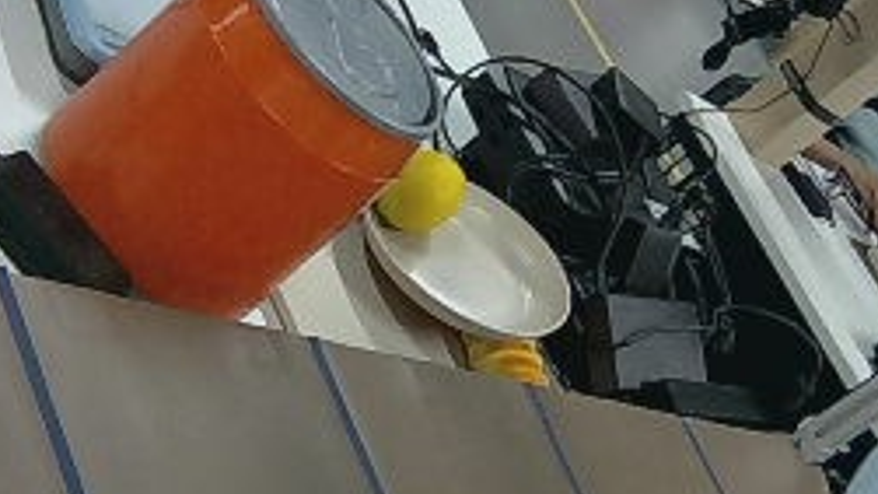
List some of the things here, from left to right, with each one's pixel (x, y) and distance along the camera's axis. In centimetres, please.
- yellow ball: [428, 190], 125.4 cm
- white plate: [487, 275], 130.6 cm
- black power adapter: [554, 96], 151.9 cm
- black power adapter: [627, 341], 139.6 cm
- black power adapter: [634, 117], 159.0 cm
- black power adapter: [638, 257], 145.4 cm
- black power adapter: [687, 397], 142.2 cm

